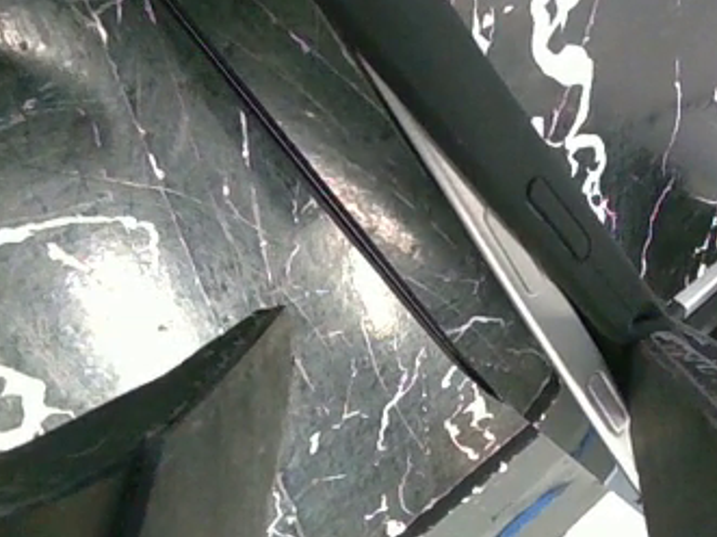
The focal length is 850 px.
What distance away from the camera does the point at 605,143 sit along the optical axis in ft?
0.897

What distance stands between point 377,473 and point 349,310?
85 millimetres

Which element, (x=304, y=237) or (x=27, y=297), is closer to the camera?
(x=27, y=297)

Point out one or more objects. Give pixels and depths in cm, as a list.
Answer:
- case (425, 40): 10.4 cm

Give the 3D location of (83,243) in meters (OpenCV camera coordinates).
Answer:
(-0.053, -0.005, 0.174)

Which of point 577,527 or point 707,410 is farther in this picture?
point 577,527

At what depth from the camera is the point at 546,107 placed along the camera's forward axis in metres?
0.242

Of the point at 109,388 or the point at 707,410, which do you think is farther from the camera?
the point at 109,388

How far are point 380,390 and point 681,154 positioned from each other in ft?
0.488

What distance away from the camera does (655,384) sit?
0.381 feet

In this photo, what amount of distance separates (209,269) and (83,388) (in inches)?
1.45

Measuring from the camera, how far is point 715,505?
0.292ft

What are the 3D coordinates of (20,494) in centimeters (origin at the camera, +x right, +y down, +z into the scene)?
(-2.6, 1.8, 7.2)

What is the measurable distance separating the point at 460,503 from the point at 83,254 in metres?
0.228

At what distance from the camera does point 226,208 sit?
0.190m

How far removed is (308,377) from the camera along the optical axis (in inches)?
9.59

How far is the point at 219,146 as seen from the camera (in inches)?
7.07

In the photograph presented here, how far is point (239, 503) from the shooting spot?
0.114m
